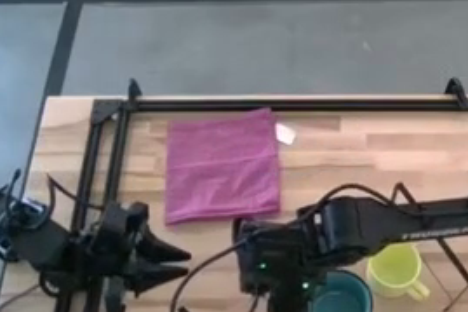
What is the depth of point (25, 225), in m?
0.68
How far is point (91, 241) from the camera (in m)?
0.76
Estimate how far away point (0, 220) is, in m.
0.74
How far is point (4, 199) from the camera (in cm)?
76.0
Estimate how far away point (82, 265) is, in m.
0.75
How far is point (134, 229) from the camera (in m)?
0.82
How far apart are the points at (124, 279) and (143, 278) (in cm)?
5.3
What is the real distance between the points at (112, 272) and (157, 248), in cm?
7.0
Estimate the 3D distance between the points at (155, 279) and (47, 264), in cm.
14.4
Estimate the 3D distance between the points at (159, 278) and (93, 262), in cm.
9.0
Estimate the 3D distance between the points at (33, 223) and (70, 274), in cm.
10.5
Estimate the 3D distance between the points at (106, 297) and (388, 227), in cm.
36.4
